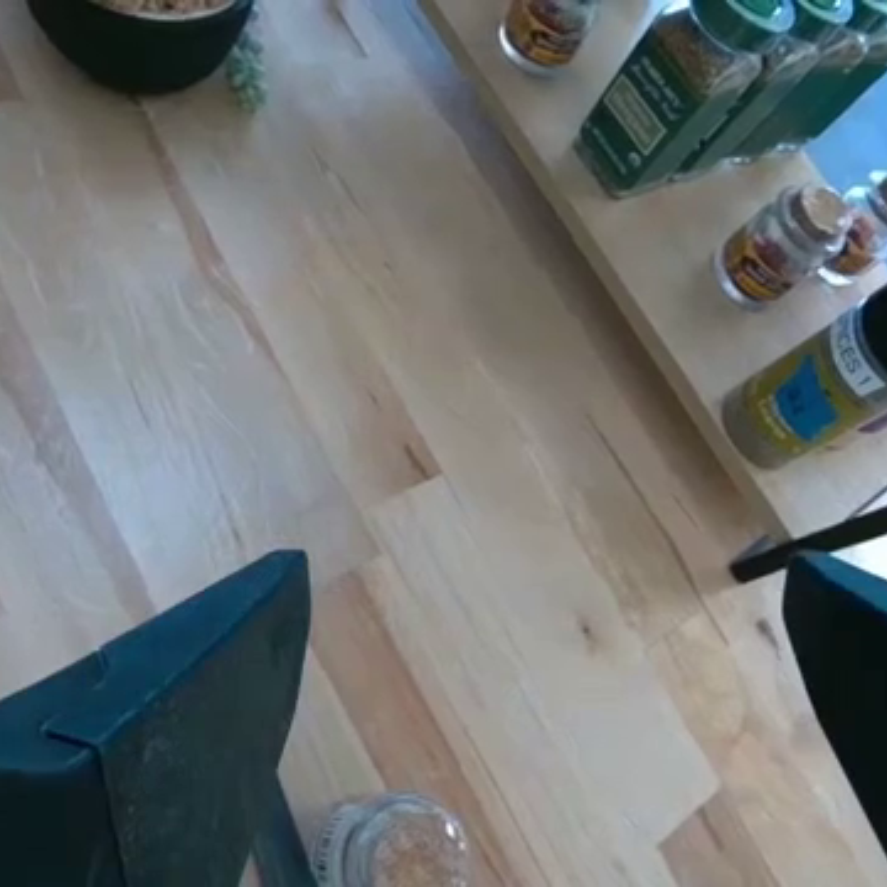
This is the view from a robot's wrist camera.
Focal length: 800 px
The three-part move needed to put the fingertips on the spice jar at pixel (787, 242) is 13.8 cm right, 1.3 cm up and 29.3 cm forward.
